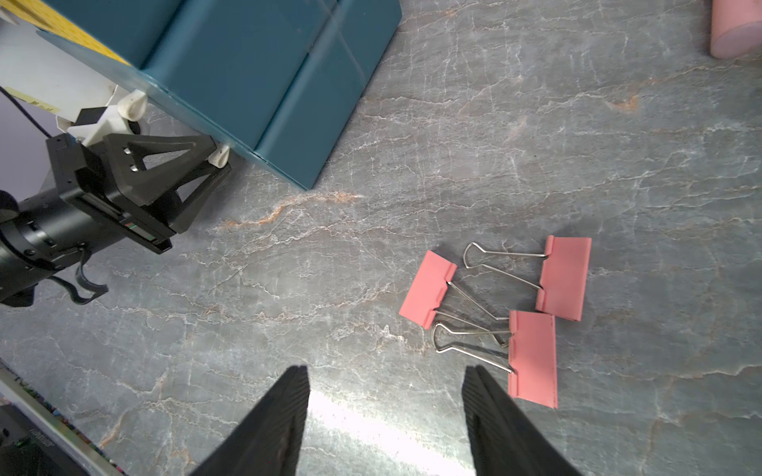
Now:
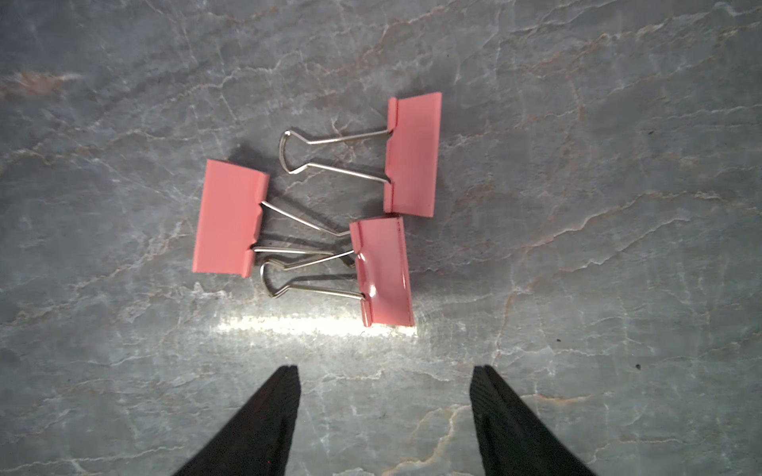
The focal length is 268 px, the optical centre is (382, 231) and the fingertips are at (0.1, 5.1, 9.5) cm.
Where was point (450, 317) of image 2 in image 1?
[588, 421]
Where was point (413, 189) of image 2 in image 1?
[562, 298]
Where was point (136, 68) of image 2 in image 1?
[393, 196]
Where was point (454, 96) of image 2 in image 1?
[598, 241]
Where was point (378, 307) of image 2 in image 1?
[525, 384]
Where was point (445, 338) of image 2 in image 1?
[582, 441]
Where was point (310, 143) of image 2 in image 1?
[485, 252]
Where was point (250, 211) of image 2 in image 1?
[441, 285]
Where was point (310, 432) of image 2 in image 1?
out of view
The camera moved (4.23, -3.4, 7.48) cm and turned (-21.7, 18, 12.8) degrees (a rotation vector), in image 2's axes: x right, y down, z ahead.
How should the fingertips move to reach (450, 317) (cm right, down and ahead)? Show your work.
Match in image 1: (588, 421)
Lens distortion: small, but non-square pixels can throw off triangulation
Estimated depth ≈ 14.9 cm
Right of the camera ≈ 3.8 cm
Down from the camera ≈ 4.5 cm
From the fingertips = (right, down, depth) − fingertips = (3.8, 4.5, 14.9) − (0.1, 5.1, 9.5) = (3.7, -0.6, 5.4) cm
Would closing now pinch that exact spot? no
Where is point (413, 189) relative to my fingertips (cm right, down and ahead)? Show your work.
Match in image 1: (562, 298)
Lens distortion: small
Without the rotation = (562, 298) rotated by (21.7, -18, -12.8) degrees = (457, 166)
Parallax in x = 457 − 413 = 44 px
Pixels from centre = 457 − 382 = 75 px
Depth = (focal length × move right − pixels from centre × move ahead) ÷ parallax = (268 × 4.23 − 75 × 7.48) ÷ 44 = (1133.64 − 561) ÷ 44 = 572.64 ÷ 44 = 13.0 cm
Right of the camera = (x − centre x) × depth ÷ focal length = (413 − 382) × 13.0 ÷ 268 = 1.5 cm
Down from the camera = (y − centre y) × depth ÷ focal length = (189 − 231) × 13.0 ÷ 268 = -2.0 cm
From the fingertips = (right, down, depth) − fingertips = (1.5, -2.0, 13.0) − (0.1, 5.1, 9.5) = (1.4, -7.1, 3.5) cm
Would closing now pinch that exact spot? no
